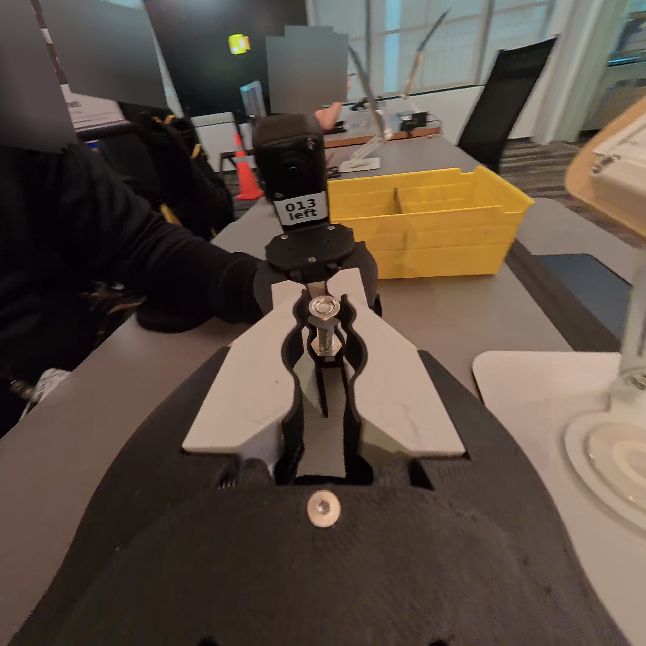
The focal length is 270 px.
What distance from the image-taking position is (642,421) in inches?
8.21

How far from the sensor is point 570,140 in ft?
12.363

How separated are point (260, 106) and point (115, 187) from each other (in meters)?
1.688

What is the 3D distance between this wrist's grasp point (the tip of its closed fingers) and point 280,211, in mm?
103

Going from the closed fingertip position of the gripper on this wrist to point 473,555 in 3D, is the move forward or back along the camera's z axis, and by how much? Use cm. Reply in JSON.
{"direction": "back", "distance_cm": 10.8}

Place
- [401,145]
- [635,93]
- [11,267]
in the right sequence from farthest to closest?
[635,93] → [401,145] → [11,267]

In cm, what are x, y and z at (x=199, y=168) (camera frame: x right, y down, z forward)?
(-54.4, -68.1, 119.3)

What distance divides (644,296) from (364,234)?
10.42 inches

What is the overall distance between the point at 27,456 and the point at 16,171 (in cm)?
29.3

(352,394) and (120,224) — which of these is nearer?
(352,394)

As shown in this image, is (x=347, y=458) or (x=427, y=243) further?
(x=427, y=243)

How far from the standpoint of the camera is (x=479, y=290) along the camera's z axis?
0.371 metres

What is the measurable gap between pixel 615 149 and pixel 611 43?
5373mm

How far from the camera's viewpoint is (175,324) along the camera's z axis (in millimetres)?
374

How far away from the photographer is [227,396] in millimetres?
76

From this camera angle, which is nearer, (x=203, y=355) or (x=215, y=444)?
(x=215, y=444)

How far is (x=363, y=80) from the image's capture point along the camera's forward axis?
960mm

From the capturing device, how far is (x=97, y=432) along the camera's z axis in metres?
0.269

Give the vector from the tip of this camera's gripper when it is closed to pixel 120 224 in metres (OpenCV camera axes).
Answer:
(-0.273, -0.118, 0.212)

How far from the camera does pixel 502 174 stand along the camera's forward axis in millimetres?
3079

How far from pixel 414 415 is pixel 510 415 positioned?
213 millimetres

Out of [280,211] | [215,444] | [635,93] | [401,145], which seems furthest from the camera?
[635,93]

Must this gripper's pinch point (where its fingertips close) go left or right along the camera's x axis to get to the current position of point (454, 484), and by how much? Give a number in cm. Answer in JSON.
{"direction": "right", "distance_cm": 2.7}

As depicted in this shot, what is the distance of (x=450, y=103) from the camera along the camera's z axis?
3974 mm

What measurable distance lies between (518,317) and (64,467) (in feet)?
1.613

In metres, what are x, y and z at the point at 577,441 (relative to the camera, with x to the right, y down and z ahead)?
(0.190, 0.089, 0.202)

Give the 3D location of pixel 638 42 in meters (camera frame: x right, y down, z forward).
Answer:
(3.659, -3.249, 3.144)
